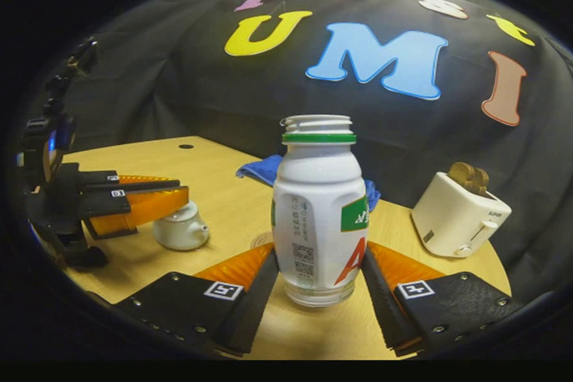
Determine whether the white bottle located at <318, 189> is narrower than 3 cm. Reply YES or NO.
NO
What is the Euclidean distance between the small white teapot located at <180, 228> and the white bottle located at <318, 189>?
About 17.7 cm, straight-line.
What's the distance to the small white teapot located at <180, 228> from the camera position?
Roughly 18.8 cm from the viewpoint.
